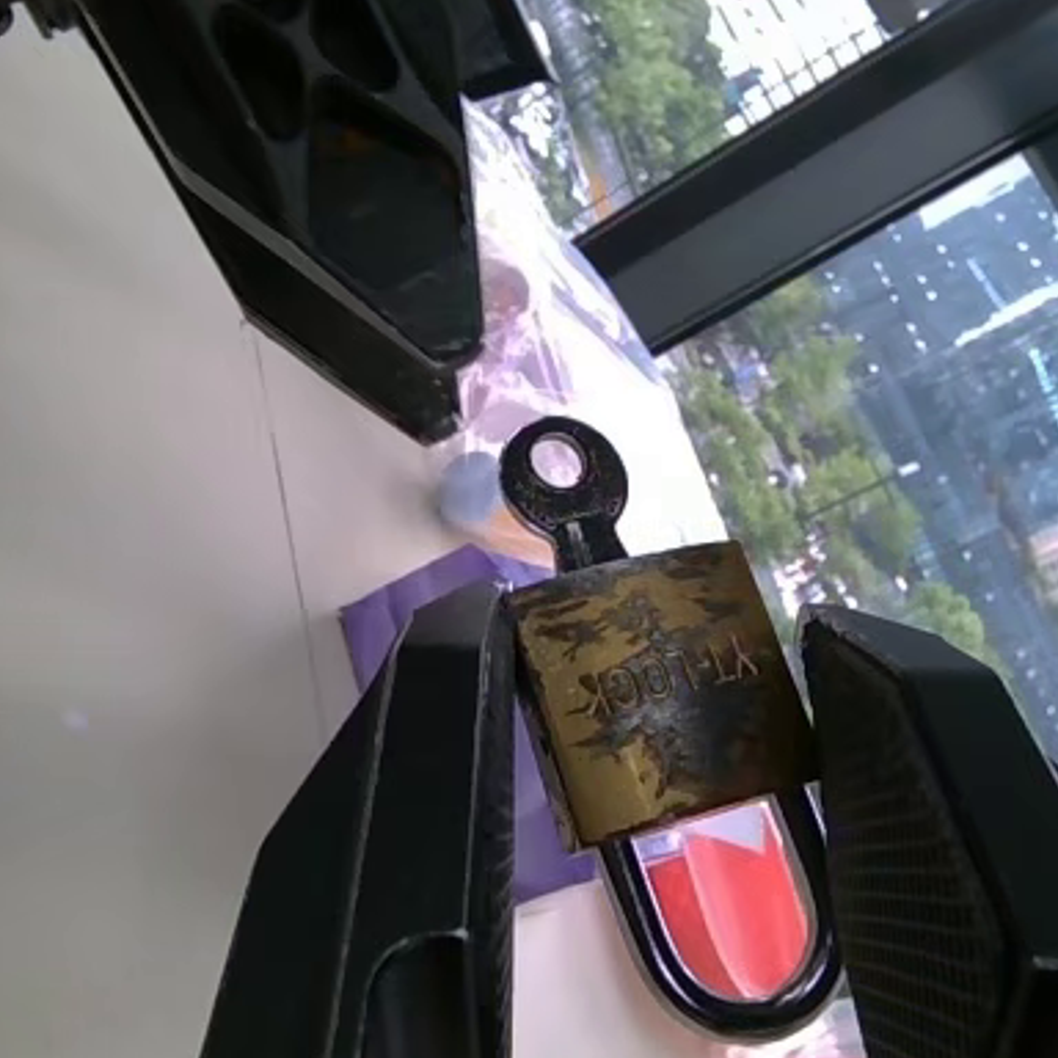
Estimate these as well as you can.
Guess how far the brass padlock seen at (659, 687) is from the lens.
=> 10 centimeters
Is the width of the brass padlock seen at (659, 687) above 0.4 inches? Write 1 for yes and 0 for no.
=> 1
